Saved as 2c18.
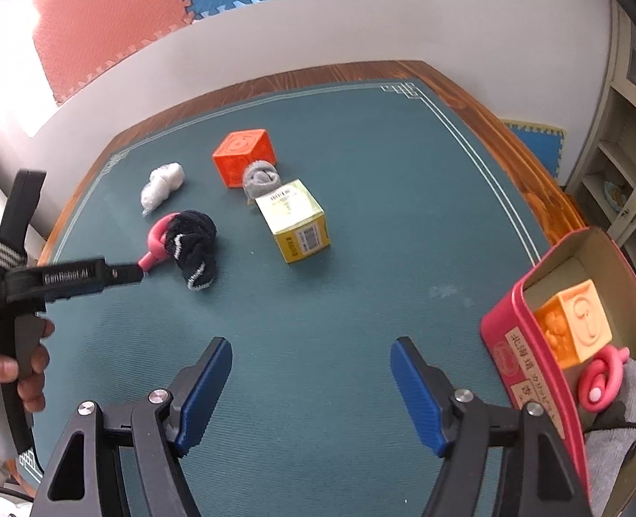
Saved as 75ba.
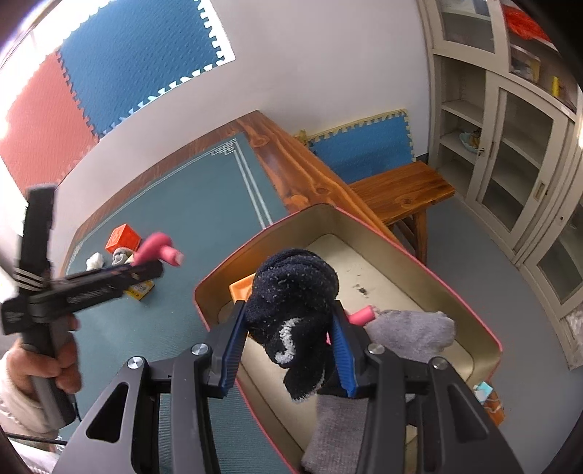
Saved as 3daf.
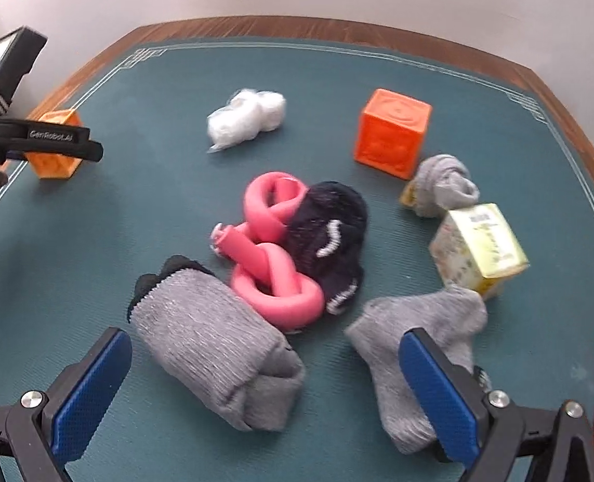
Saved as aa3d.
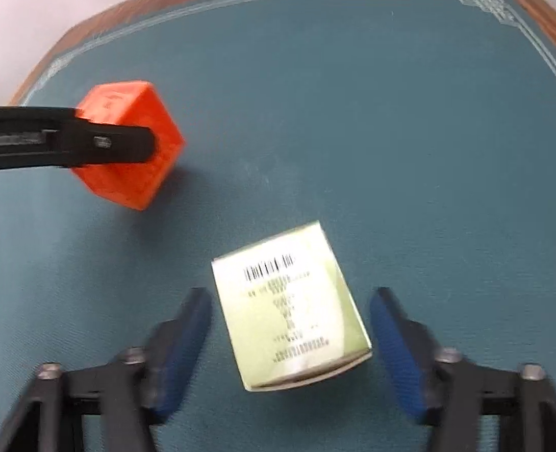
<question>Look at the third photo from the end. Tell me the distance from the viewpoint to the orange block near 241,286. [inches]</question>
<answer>8 inches</answer>
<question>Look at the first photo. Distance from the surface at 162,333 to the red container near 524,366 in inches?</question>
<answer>12 inches</answer>
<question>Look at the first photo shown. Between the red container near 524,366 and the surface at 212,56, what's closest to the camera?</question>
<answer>the red container near 524,366</answer>
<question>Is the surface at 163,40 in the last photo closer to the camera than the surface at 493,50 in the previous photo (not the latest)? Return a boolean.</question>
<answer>true</answer>
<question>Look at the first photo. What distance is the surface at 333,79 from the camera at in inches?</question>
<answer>20 inches</answer>
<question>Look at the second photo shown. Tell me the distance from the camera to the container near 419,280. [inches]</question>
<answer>7 inches</answer>
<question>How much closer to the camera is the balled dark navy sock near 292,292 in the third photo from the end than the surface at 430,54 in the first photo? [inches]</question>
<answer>18 inches</answer>
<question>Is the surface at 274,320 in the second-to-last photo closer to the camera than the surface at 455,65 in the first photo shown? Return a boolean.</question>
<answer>true</answer>
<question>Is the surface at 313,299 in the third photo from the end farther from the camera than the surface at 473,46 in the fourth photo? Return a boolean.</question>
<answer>false</answer>
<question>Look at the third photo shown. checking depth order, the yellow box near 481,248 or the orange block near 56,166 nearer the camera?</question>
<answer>the yellow box</answer>
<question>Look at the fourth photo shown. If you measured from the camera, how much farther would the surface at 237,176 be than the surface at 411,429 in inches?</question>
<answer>3 inches</answer>
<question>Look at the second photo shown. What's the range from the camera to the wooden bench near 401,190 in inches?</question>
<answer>28 inches</answer>
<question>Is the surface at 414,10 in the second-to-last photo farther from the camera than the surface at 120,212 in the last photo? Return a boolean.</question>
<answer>true</answer>
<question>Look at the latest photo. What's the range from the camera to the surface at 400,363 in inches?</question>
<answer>3 inches</answer>
